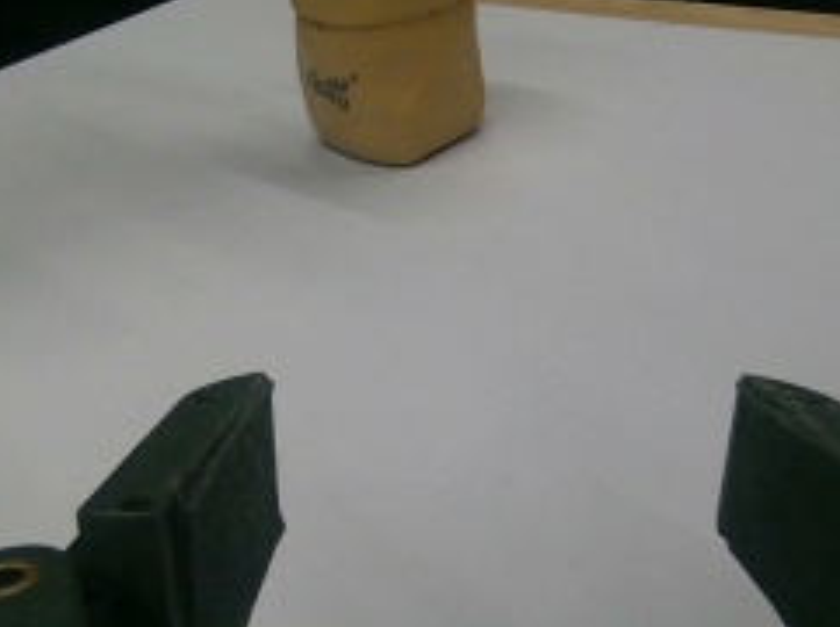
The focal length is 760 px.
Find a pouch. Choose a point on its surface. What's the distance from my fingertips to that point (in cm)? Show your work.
Where the fingertips would meet: at (501, 454), depth ≈ 11.2 cm
Pouch: at (388, 74), depth ≈ 29.7 cm
Ahead = object depth − fingertip depth = 29.7 − 11.2 = 18.5 cm
Right of the fingertips ≈ -3.0 cm
Down from the fingertips ≈ -13.9 cm
Total distance = √(ahead² + right² + down²) = √(18.5² + (-3.0)² + (-13.9)²) = 23.3 cm
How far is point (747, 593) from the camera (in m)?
0.156
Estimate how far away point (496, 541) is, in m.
0.174
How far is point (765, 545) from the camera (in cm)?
9.2
